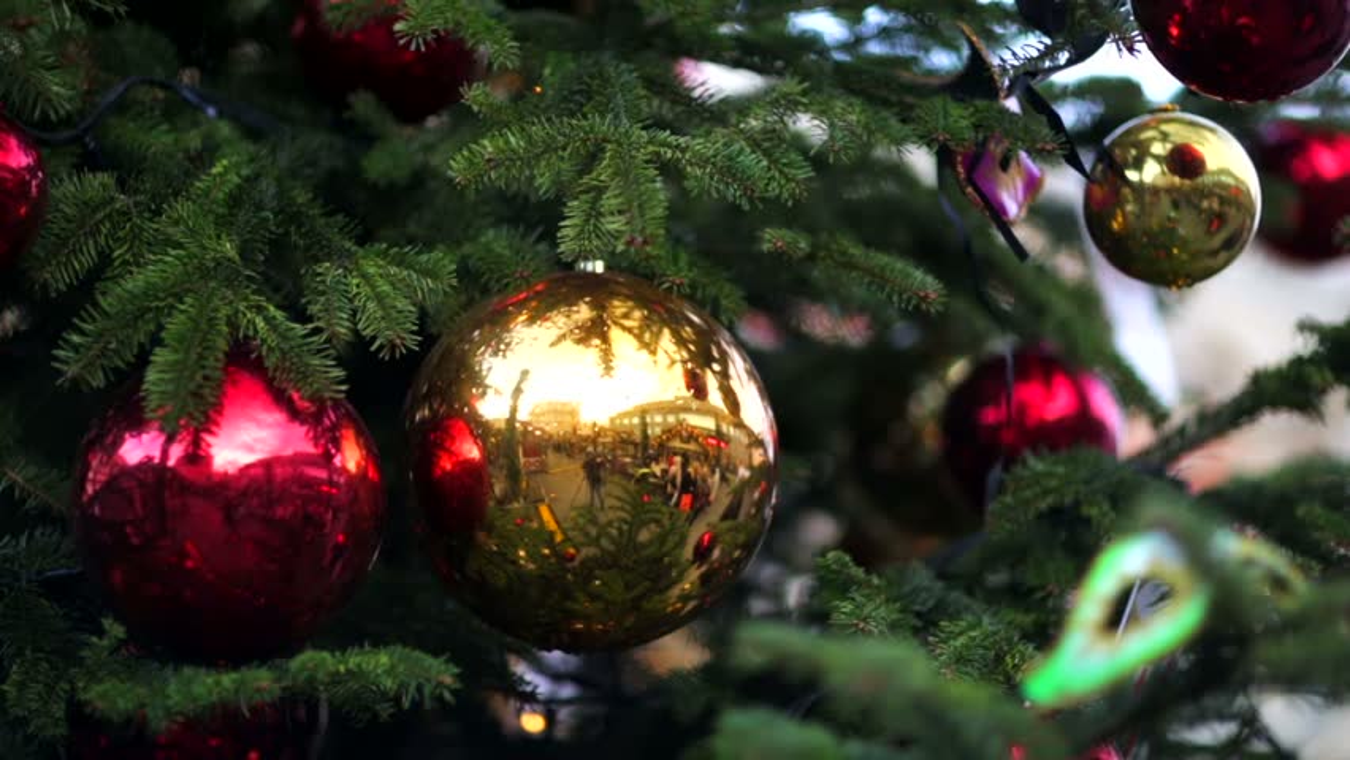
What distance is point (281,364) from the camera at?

Approx. 909 millimetres

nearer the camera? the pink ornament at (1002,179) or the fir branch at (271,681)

The fir branch

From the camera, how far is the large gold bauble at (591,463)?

Approx. 906 millimetres

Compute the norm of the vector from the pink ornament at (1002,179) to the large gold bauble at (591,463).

Approx. 278 millimetres

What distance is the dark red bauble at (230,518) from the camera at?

Approx. 888 millimetres

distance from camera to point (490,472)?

Approx. 919 millimetres

